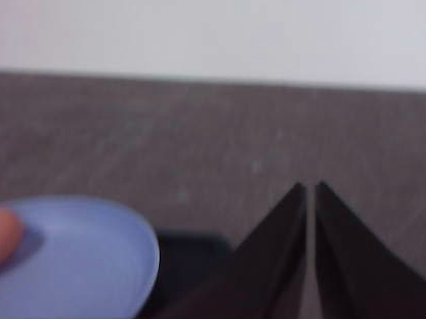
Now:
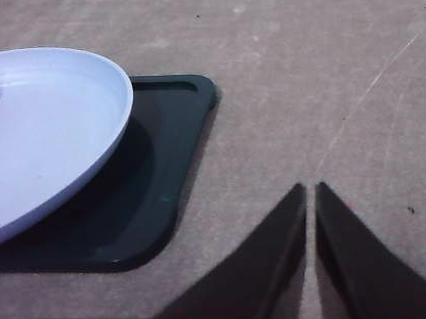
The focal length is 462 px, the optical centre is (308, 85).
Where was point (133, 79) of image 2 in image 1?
[158, 232]
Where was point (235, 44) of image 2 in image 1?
[251, 203]
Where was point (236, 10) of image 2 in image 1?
[254, 167]
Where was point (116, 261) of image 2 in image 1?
out of view
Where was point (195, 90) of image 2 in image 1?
[212, 253]
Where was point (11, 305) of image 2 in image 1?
out of view
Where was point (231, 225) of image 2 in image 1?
out of view
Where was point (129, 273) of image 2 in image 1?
out of view
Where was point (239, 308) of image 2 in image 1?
on the gripper
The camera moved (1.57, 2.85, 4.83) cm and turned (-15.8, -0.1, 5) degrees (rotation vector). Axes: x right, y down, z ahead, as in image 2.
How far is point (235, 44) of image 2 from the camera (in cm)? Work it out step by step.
Match in image 1: (251, 203)
Lens distortion: small
Corrected for the turn = (251, 203) rotated by (15.8, 0.1, -5) degrees = (258, 78)
Disparity in y = 78 - 44 = 34 px
Pixels from centre = 78 - 85 = -7 px
Depth = (focal length * move down - pixels from centre * move ahead) / disparity = (462 * 2.85 - (-7) * 4.83) / 34 = (1316.7 - (-33.81)) / 34 = 1350.51 / 34 = 39.7 cm
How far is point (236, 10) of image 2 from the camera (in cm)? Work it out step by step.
Match in image 1: (254, 167)
Lens distortion: small
Corrected for the turn = (254, 167) rotated by (15.8, 0.1, -5) degrees = (257, 43)
Disparity in y = 43 - 10 = 33 px
Pixels from centre = 43 - 85 = -42 px
Depth = (focal length * move down - pixels from centre * move ahead) / disparity = (462 * 2.85 - (-42) * 4.83) / 33 = (1316.7 - (-202.86)) / 33 = 1519.56 / 33 = 46.0 cm
